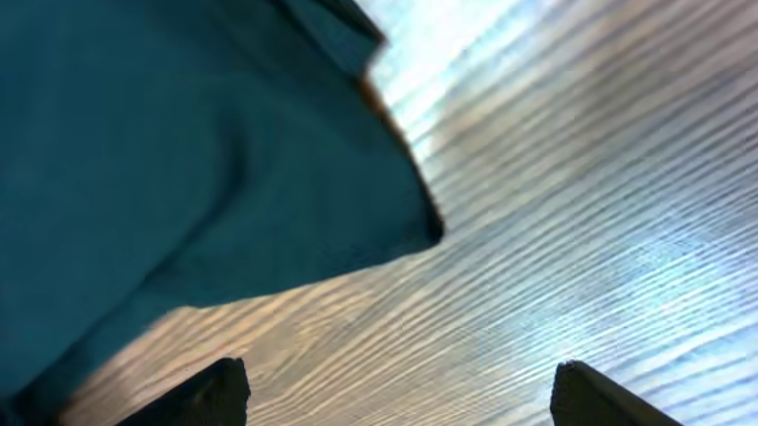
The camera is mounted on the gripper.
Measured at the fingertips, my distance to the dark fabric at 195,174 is 169 mm.
